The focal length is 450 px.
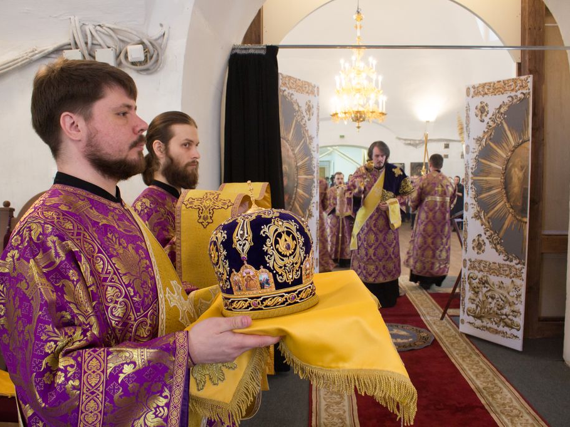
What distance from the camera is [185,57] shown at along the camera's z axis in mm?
2521

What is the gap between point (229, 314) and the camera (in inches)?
43.4

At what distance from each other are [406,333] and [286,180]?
1.93m

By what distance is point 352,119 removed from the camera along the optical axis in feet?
31.0

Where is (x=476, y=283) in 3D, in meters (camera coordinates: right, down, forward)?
(1.76, 0.65, 4.13)

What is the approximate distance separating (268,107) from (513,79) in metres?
2.13

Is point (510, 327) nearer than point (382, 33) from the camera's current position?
Yes

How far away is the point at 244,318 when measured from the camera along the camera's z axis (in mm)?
982

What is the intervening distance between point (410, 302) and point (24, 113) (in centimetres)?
453

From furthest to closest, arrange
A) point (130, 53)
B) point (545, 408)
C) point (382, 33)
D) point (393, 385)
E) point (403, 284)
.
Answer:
1. point (382, 33)
2. point (403, 284)
3. point (545, 408)
4. point (130, 53)
5. point (393, 385)

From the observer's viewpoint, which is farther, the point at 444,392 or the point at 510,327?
the point at 510,327

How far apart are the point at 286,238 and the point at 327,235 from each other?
252 inches

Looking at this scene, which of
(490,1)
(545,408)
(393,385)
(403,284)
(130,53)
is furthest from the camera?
(403,284)

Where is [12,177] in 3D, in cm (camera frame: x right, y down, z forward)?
(-155, -21, 259)

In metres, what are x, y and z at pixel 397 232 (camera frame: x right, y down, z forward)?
(1.32, 0.22, 5.27)

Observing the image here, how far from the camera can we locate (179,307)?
1237 mm

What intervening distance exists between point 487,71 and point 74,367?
474 inches

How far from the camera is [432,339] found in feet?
13.6

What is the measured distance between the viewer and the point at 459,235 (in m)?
4.60

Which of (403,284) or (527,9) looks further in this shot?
(403,284)

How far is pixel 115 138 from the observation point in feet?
3.77

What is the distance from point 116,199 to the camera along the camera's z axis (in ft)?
4.10

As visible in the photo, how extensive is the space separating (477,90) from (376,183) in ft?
4.53
